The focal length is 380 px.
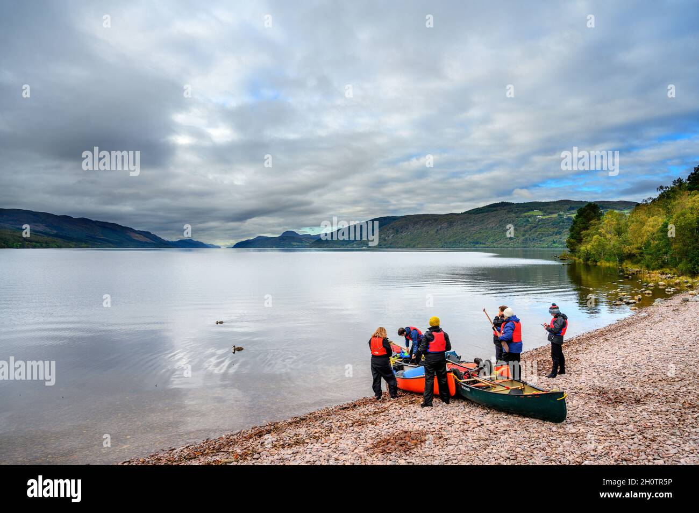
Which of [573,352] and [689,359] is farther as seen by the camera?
[573,352]

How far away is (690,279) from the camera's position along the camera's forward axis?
5391cm

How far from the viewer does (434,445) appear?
10219 mm

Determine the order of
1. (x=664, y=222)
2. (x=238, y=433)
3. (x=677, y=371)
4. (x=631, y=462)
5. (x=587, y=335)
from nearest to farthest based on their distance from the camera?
(x=631, y=462) → (x=238, y=433) → (x=677, y=371) → (x=587, y=335) → (x=664, y=222)

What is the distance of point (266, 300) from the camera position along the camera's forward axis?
49344 mm

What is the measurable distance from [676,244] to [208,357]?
6681 cm

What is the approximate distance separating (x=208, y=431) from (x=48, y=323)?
30417mm

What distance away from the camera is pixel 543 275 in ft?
260

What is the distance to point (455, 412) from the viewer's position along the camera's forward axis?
12.6 metres

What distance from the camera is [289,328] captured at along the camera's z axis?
3191cm

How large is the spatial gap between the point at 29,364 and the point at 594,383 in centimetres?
2947

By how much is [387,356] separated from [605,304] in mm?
37304

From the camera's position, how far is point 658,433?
32.8 ft

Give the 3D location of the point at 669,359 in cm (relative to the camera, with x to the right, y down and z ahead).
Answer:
(1515, 487, 1784)

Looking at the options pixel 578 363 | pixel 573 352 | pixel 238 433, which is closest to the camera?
pixel 238 433

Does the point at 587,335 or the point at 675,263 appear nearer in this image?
the point at 587,335

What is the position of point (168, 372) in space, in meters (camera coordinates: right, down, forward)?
(-10.00, 6.40, 20.84)

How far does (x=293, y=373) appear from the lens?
20281 mm

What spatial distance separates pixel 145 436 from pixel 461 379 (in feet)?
37.9

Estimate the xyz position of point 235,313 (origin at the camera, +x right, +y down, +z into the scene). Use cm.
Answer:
(-1207, 599, 3984)

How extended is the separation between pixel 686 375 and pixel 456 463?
488 inches

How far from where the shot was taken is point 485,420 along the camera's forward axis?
11.8 metres

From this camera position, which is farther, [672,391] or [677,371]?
[677,371]
